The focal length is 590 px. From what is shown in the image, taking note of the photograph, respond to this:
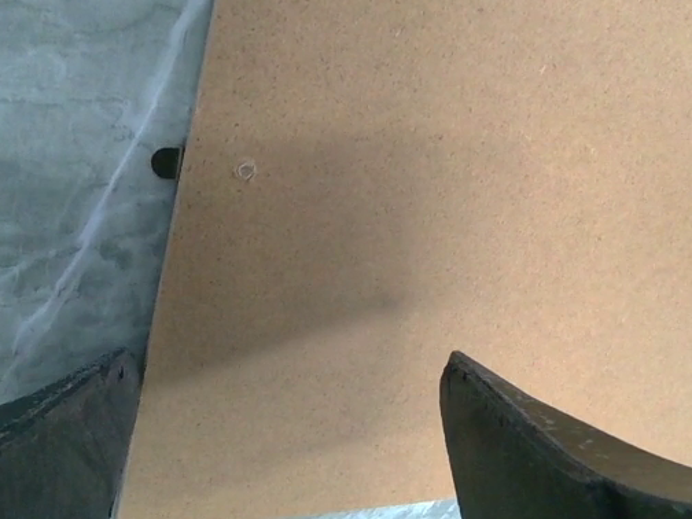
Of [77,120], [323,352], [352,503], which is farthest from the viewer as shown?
[352,503]

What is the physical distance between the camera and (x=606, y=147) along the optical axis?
18.5 centimetres

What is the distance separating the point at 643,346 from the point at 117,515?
0.683ft

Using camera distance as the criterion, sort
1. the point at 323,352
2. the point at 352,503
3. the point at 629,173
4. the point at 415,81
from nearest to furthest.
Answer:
the point at 415,81 < the point at 323,352 < the point at 629,173 < the point at 352,503

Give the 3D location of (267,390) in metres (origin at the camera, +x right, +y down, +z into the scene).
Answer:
(-0.023, 0.038, 0.171)

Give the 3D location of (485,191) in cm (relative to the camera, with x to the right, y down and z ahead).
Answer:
(3.9, -1.9, 17.2)

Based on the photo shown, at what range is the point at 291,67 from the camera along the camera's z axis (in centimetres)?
13.4

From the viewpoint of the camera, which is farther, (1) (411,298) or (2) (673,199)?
(2) (673,199)

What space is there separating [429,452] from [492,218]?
0.309ft

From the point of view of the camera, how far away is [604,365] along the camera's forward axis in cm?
24.1

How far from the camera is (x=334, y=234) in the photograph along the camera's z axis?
6.17 inches

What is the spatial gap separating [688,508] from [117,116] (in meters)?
0.116

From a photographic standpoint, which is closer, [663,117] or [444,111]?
[444,111]

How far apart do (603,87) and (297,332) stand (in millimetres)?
111

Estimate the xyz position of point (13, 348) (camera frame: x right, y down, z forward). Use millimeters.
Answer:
(-77, 21, 131)

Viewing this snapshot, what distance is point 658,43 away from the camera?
176mm

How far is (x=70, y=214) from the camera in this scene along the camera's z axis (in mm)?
126

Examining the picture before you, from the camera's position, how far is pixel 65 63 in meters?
0.113

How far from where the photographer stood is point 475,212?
174 millimetres

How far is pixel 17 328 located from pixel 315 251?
74 mm

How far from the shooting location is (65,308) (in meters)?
0.134

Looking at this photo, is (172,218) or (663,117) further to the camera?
(663,117)

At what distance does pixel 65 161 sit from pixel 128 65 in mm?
24
